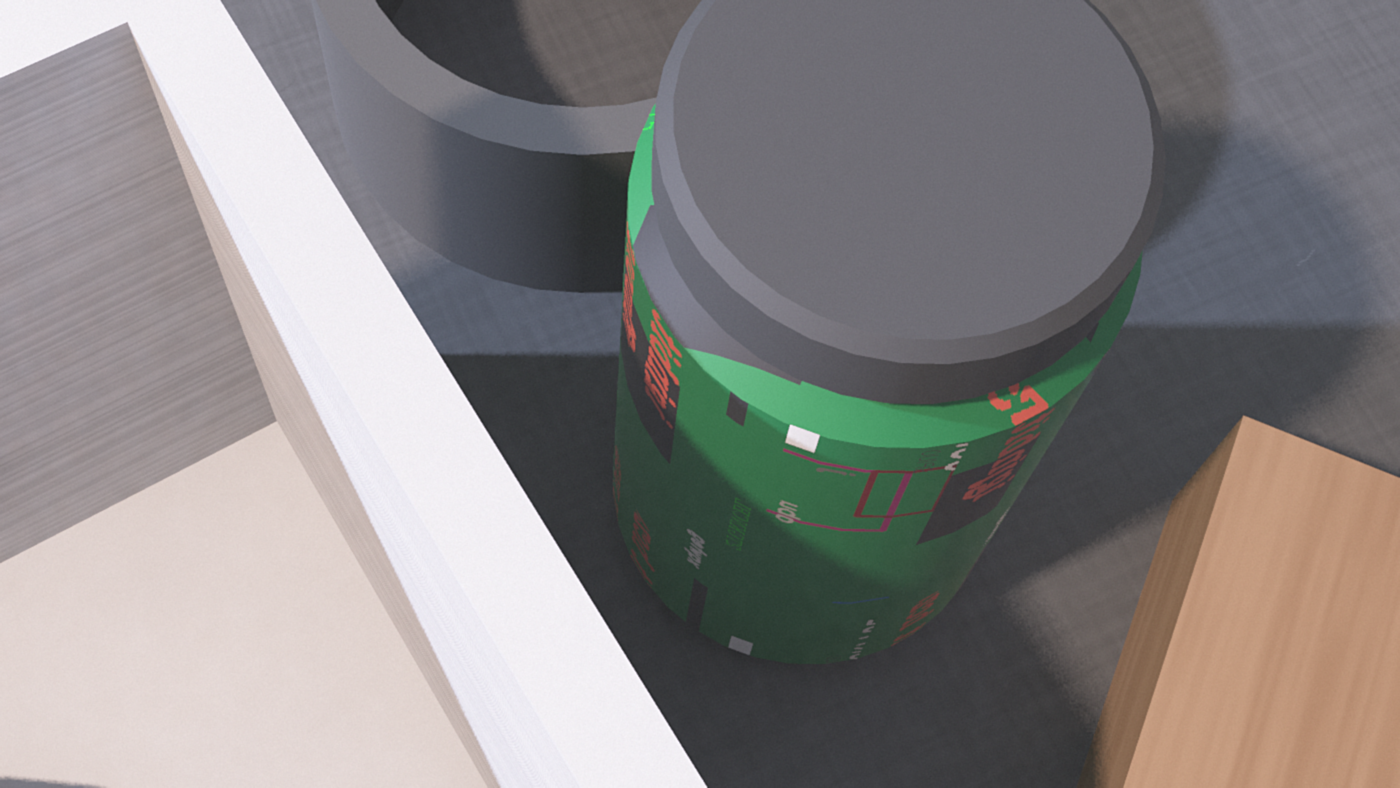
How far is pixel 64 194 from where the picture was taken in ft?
0.758

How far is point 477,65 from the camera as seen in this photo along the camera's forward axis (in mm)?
353

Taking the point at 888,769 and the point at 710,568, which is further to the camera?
the point at 888,769

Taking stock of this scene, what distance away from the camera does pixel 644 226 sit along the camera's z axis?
0.738 feet

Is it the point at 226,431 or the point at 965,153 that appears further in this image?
the point at 226,431

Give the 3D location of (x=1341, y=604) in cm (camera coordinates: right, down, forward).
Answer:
(9.7, 3.2, 27.9)

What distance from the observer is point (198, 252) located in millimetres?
259

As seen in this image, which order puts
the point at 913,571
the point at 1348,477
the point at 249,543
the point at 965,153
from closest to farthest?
the point at 965,153, the point at 913,571, the point at 1348,477, the point at 249,543

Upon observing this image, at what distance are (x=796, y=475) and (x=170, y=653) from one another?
12.5 cm

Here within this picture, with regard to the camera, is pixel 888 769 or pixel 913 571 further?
pixel 888 769

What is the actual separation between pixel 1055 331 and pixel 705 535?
7.7 centimetres

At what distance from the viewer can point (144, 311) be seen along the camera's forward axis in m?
0.264

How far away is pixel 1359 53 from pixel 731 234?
0.698ft

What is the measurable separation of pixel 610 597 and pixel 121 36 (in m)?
0.135

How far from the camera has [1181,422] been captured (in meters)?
0.332

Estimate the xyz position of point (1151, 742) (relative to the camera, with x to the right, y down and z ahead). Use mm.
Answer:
(66, 51, 269)

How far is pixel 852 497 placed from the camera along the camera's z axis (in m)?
0.232

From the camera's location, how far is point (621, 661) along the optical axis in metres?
0.184

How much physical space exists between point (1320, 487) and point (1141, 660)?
0.039 m

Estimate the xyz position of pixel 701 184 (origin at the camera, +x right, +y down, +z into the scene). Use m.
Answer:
(0.000, -0.023, 0.207)

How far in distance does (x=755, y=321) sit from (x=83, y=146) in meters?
0.087

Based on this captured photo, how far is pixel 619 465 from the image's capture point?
0.956 feet

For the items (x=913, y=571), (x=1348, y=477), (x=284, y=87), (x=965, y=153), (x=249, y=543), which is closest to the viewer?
(x=965, y=153)
